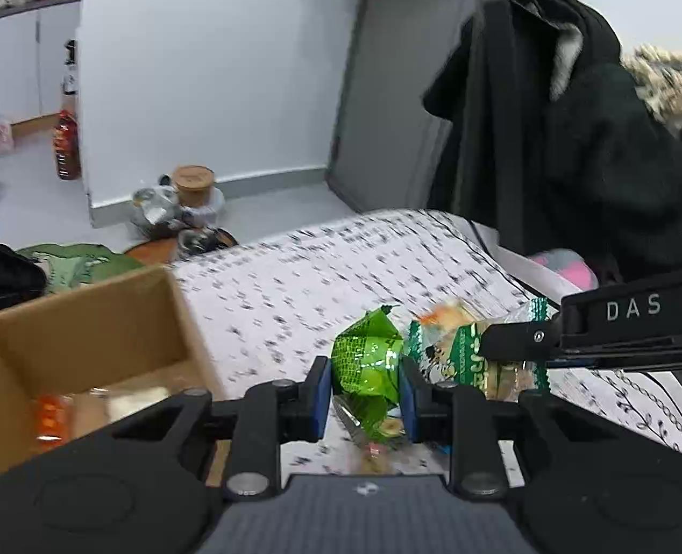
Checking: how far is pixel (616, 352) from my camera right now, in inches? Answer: About 4.1 in.
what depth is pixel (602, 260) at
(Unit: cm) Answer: I'd estimate 44.3 cm.
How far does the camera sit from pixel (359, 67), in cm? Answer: I'd say 129.2 cm.
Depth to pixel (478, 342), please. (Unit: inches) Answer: The depth is 7.4 in.
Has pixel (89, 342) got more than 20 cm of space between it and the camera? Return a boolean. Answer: True
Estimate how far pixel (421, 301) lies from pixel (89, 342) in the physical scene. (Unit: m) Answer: It comes to 0.307 m.
